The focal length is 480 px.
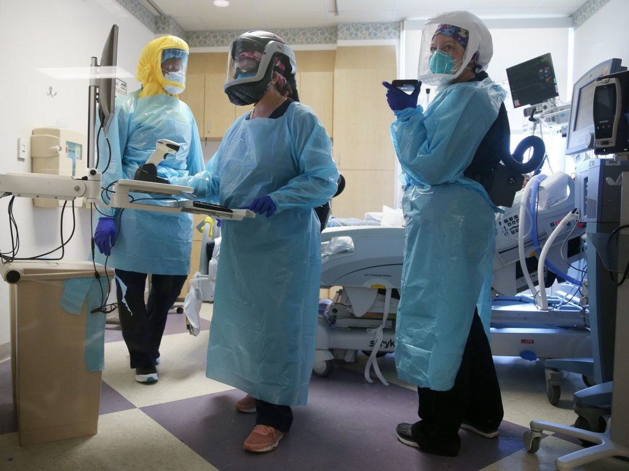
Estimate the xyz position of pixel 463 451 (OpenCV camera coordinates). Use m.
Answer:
(0.51, 0.73, 1.63)

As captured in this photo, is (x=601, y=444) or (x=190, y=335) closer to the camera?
(x=601, y=444)

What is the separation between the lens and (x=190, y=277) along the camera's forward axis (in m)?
4.87

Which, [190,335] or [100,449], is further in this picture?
[190,335]

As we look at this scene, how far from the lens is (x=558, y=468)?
141 centimetres

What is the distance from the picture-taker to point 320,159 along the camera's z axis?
165 cm

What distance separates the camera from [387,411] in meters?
1.98

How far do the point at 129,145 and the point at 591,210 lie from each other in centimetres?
199

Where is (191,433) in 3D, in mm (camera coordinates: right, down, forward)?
(-438, 706, 1708)

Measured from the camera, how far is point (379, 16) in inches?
185

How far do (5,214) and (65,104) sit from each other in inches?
38.3

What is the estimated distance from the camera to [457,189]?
1542 millimetres

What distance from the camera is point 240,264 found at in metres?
1.71

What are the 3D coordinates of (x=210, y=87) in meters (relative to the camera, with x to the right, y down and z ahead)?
(-1.06, -1.52, 4.92)

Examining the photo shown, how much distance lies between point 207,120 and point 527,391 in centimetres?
390

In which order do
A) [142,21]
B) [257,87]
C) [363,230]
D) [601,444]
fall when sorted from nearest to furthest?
[601,444] → [257,87] → [363,230] → [142,21]

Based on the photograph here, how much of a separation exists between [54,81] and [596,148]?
3127mm

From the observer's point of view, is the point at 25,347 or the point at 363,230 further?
the point at 363,230

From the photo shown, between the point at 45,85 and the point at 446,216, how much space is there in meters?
2.74

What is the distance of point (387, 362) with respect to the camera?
272 cm

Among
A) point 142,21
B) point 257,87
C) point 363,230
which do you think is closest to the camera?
point 257,87

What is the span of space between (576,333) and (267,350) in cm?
163

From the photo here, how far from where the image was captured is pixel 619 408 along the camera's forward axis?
1.37 meters
